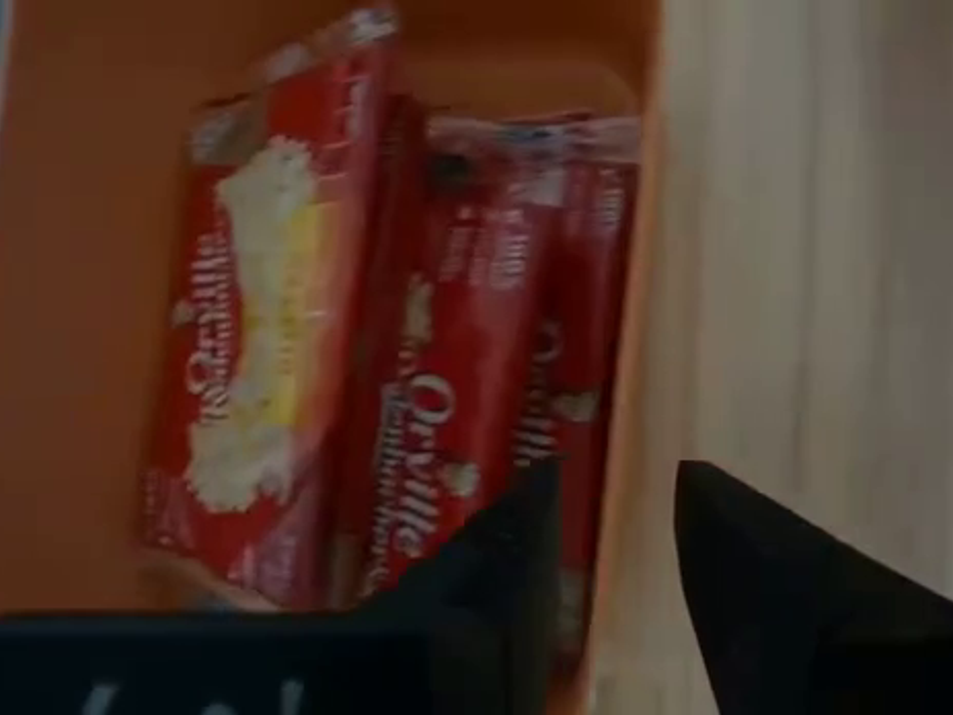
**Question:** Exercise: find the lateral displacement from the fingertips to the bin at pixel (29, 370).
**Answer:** 17.6cm left

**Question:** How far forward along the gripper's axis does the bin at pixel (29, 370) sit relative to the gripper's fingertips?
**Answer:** 9.4cm

